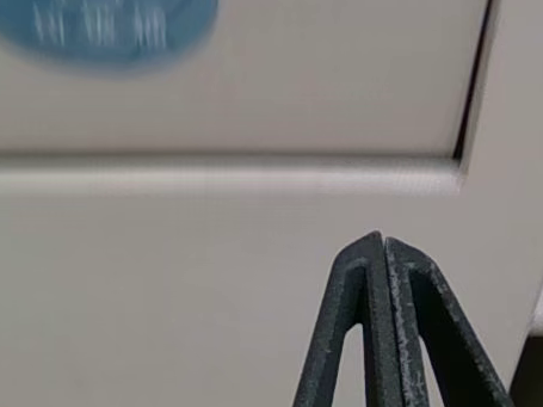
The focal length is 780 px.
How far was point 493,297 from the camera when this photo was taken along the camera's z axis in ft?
1.358

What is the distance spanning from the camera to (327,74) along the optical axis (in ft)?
1.121

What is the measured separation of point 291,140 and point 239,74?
0.043 metres

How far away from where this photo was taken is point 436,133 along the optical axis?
0.363m

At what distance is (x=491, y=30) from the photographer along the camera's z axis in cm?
31.2

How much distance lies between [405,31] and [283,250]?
126 millimetres

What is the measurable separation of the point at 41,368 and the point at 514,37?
0.325 metres

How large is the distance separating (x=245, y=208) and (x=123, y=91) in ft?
0.251

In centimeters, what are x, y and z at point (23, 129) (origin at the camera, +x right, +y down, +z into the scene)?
(-11.3, -3.2, 36.6)

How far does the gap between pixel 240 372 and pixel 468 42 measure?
240 mm

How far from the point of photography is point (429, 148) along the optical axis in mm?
370

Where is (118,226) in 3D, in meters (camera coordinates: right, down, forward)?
(-0.074, 0.012, 0.385)

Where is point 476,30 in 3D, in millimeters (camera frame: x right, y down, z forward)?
(84, -70, 321)

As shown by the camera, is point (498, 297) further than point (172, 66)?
Yes

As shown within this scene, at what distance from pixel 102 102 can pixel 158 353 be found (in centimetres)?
16.5

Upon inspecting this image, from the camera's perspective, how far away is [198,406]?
0.489 m

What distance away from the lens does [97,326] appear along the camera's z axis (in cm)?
43.7

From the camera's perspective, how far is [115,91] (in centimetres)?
35.0

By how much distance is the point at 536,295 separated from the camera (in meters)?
0.412
